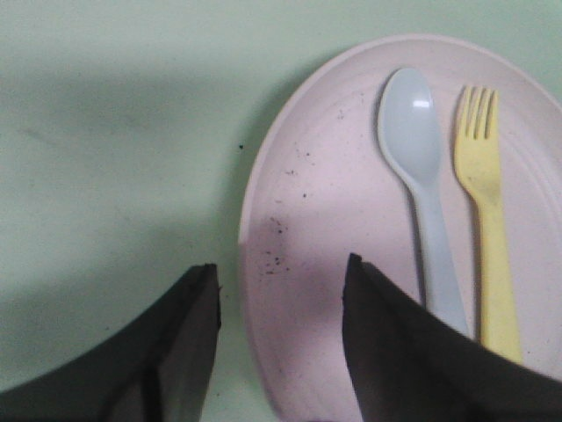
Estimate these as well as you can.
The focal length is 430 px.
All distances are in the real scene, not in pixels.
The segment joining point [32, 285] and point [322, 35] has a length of 155 mm.
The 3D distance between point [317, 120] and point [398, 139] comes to 40 mm.
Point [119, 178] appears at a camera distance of 158 mm.
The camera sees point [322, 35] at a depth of 200 mm.
